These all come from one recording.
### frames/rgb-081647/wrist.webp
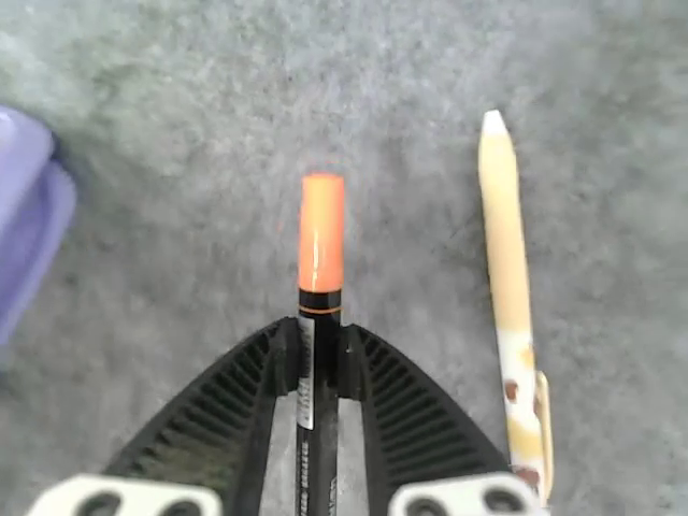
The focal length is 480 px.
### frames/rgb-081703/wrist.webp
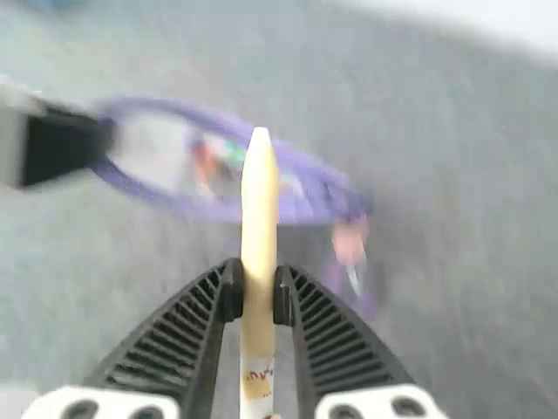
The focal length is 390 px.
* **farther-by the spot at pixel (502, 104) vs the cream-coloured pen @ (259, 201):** 0.295 m
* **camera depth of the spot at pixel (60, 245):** 0.366 m
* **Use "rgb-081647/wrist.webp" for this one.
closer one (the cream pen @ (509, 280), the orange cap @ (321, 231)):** the orange cap
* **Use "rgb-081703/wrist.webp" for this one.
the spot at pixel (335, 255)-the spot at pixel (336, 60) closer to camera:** the spot at pixel (335, 255)
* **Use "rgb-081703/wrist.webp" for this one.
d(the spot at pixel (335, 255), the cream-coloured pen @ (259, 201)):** 0.232 m
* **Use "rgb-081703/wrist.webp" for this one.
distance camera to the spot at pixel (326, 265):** 0.341 m
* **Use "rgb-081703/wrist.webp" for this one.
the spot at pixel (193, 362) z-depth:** 0.085 m
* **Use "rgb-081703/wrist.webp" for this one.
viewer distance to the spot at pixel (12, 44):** 0.519 m
